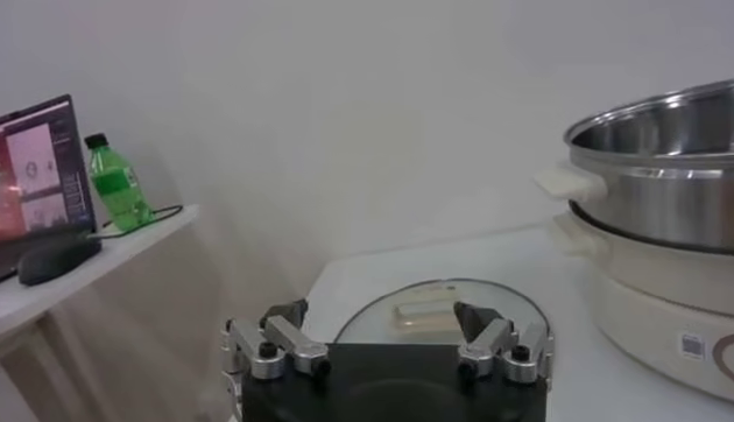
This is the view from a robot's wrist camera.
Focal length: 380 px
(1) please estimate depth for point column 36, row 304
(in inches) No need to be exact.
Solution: 18 inches
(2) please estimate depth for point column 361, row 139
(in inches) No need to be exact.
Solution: 29 inches
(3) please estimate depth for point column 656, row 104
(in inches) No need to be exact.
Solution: 17 inches
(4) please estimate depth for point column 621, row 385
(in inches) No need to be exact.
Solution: 14 inches
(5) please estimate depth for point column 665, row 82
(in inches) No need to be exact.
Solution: 23 inches
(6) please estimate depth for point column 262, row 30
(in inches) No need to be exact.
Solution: 28 inches
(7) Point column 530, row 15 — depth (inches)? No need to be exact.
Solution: 23 inches
